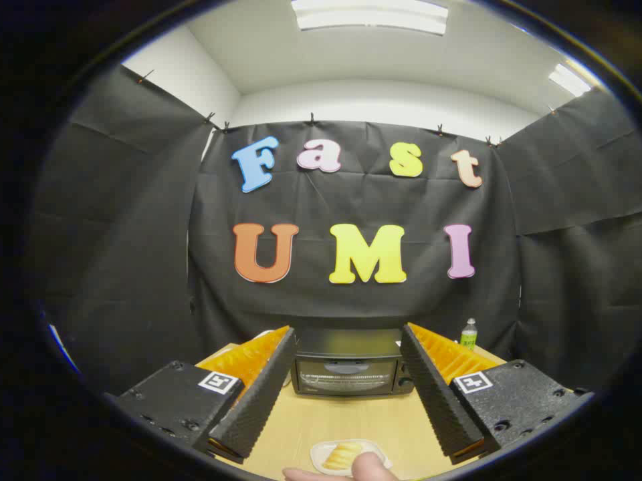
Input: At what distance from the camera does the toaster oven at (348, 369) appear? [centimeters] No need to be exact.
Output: 42 cm, roughly.
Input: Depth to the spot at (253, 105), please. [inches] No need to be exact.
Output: 56 in, roughly.
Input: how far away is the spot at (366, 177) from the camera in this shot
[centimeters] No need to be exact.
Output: Somewhere near 105 cm.
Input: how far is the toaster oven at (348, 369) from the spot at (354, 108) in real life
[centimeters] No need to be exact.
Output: About 168 cm apart.
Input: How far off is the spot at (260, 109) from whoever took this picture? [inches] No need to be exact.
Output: The spot at (260, 109) sits about 54 in away.
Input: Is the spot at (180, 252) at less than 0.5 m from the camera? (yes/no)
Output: no
